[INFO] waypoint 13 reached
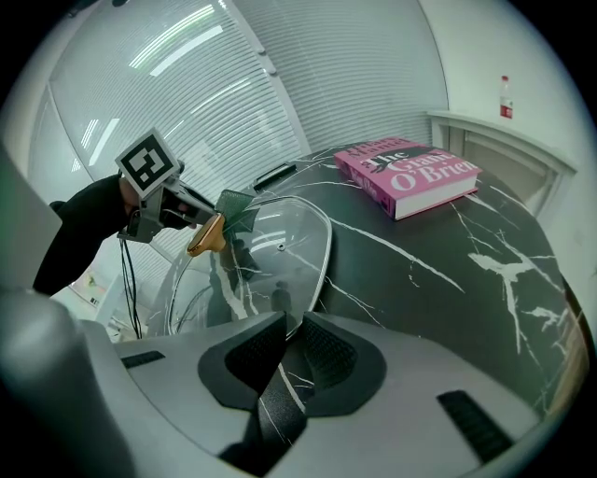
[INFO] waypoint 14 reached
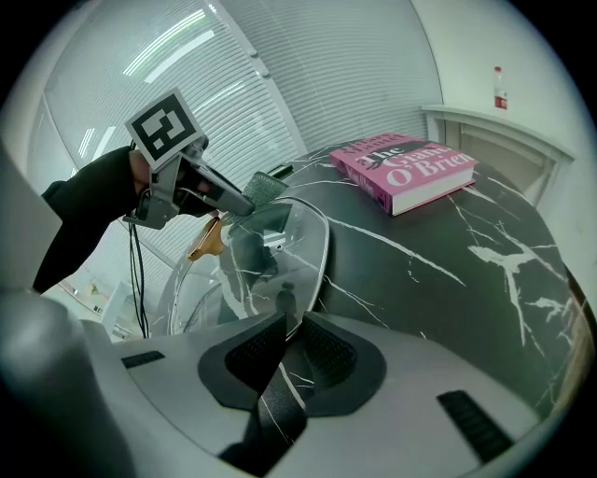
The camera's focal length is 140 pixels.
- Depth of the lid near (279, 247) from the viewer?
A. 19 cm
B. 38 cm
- A
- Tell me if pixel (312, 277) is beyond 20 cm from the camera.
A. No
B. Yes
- A
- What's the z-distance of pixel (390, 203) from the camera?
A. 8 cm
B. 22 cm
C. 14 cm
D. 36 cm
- C
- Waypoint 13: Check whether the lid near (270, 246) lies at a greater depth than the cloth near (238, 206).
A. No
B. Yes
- A
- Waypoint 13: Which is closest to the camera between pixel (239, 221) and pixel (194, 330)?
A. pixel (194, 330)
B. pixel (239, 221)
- A
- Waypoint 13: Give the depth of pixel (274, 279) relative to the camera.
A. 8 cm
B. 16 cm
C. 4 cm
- B
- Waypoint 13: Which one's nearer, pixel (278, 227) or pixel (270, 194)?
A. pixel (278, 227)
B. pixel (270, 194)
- A
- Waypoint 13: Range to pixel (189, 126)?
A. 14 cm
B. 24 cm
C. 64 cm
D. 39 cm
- D
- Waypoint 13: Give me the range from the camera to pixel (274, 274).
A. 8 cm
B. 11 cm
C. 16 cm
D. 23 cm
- C
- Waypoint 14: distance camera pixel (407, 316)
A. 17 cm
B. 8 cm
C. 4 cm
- B
